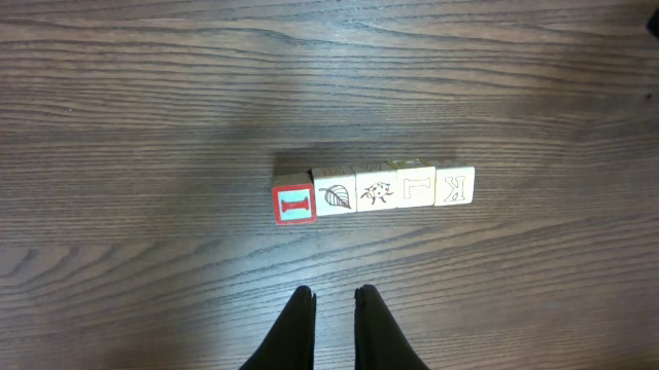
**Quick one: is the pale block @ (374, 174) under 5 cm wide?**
yes

